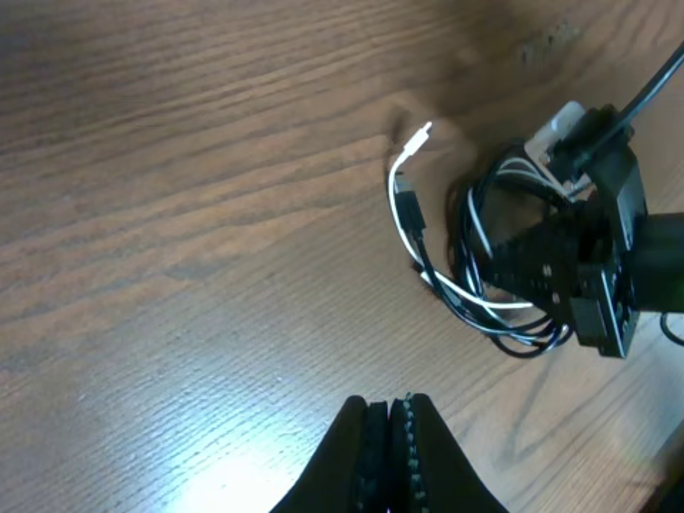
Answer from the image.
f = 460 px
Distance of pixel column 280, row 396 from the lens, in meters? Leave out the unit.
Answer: 0.276
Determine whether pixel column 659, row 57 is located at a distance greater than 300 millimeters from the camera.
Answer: yes
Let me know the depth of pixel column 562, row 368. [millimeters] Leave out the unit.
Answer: 365
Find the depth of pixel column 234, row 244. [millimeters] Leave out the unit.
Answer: 269
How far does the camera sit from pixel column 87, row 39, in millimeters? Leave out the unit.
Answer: 247
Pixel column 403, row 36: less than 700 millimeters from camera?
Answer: yes
